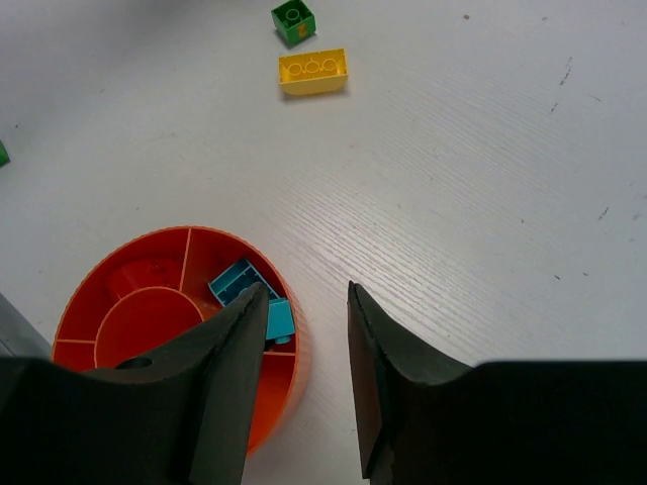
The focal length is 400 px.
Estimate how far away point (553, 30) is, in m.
0.374
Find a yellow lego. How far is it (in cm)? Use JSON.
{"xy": [310, 73], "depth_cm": 36.2}
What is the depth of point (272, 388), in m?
0.240
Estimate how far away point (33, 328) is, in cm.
33.9
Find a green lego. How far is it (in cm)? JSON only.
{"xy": [293, 17], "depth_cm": 39.1}
